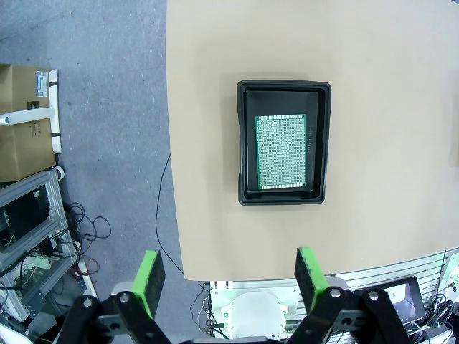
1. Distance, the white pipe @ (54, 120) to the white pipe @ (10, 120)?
Around 0.373 meters.
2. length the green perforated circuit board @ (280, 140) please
0.118 meters end to end.
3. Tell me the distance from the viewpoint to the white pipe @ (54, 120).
Close to 1.214 meters.
